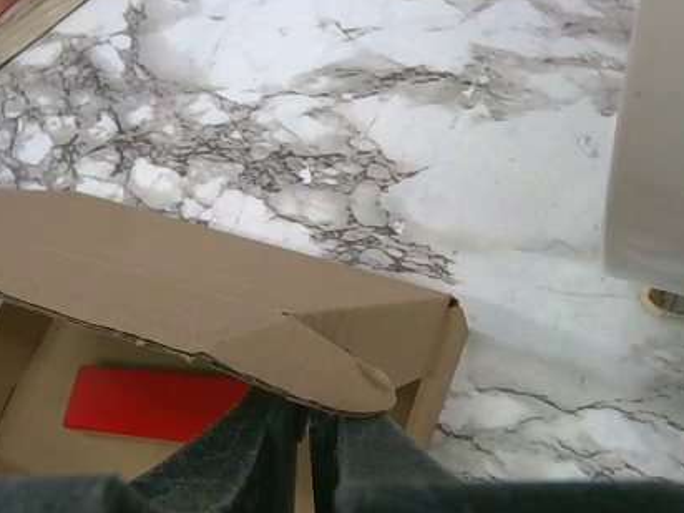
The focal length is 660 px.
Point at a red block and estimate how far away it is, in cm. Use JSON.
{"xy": [166, 405], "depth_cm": 27.2}
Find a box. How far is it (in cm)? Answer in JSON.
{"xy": [97, 281], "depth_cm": 12.3}
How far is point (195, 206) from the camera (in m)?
0.327
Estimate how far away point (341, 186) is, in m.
0.307
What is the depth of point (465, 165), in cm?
29.4
